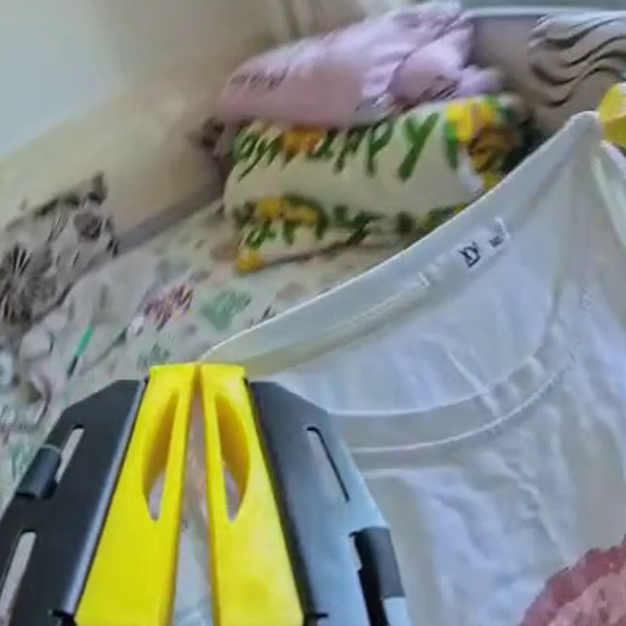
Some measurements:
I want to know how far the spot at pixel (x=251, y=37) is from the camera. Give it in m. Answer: It's about 2.441 meters away.
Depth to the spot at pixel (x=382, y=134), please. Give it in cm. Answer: 151.0 centimeters from the camera.
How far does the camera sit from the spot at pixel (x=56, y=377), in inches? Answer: I'd say 58.6 inches.
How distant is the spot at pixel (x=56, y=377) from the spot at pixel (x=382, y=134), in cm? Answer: I get 149.2 centimeters.
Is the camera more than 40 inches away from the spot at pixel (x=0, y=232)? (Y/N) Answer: Y
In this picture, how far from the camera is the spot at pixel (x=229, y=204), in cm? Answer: The depth is 194.7 centimeters.
